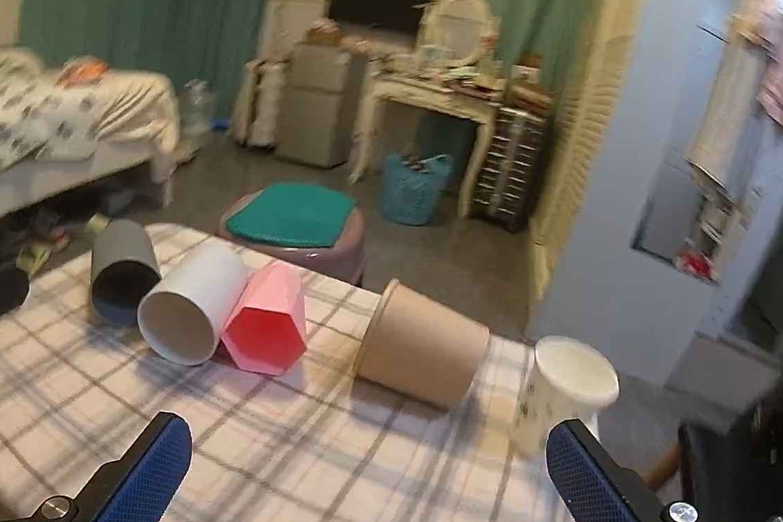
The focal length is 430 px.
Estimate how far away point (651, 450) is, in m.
1.05
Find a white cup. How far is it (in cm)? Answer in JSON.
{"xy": [566, 390], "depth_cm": 27.0}
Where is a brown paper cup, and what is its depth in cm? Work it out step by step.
Position in the image: (419, 349)
Endpoints: (369, 323), (475, 373)
Size in the image = sqrt((475 - 369)^2 + (373 - 323)^2) = 117 px
True size ≈ 8.8 cm
Distance from the camera = focal length * true size / size in the image = 430 * 8.8 / 117 = 32.3 cm
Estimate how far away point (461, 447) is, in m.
0.31
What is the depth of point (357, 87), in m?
2.62
